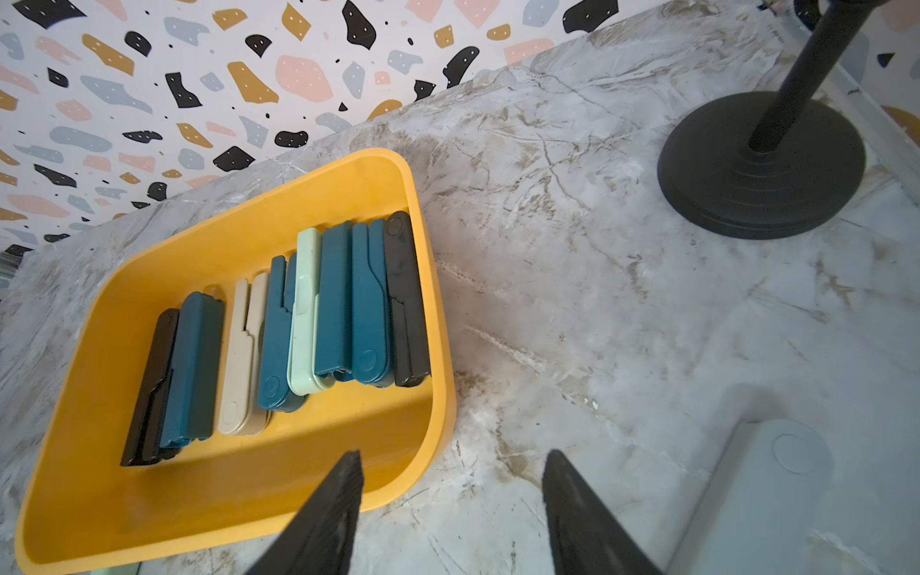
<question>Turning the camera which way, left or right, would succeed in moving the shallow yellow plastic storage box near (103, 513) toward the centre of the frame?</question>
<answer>left</answer>
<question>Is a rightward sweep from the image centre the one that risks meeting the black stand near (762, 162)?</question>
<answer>yes</answer>
